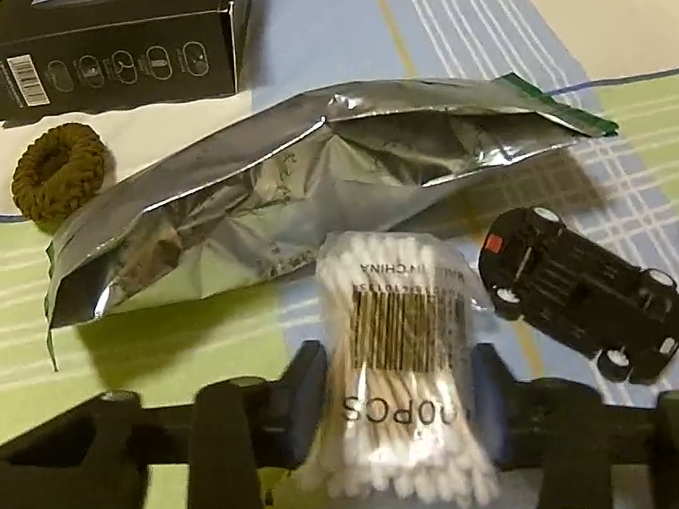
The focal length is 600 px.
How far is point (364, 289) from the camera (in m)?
0.157
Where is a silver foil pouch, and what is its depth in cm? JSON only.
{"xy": [242, 207], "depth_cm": 16.3}
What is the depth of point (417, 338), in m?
0.147
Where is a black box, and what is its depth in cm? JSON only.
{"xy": [119, 28], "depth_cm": 21.2}
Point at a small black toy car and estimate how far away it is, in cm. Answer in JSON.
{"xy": [613, 311], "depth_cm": 15.9}
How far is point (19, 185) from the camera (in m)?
0.199
